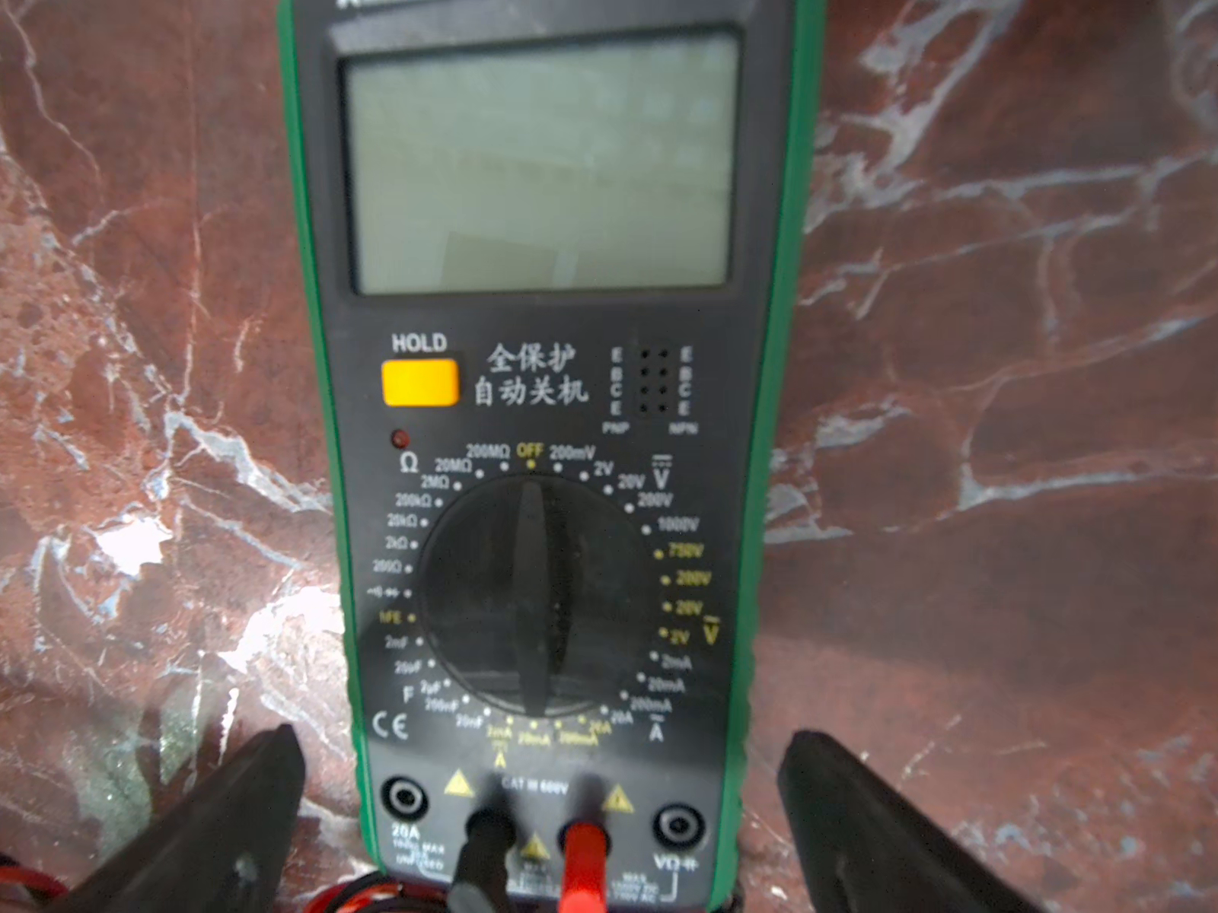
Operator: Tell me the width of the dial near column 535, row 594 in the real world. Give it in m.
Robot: Approx. 0.043 meters
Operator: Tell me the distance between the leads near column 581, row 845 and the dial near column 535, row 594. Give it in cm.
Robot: Approx. 4.8 centimeters
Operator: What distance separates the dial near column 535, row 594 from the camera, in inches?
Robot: Approx. 3.6 inches
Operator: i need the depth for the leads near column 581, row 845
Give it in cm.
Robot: Approx. 9.9 centimeters
